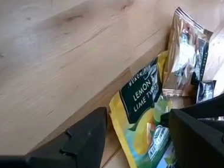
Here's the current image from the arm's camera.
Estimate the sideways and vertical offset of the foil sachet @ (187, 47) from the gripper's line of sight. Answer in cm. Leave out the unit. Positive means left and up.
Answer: -3.8, +3.2
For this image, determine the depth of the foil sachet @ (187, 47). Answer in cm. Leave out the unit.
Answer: 14.7
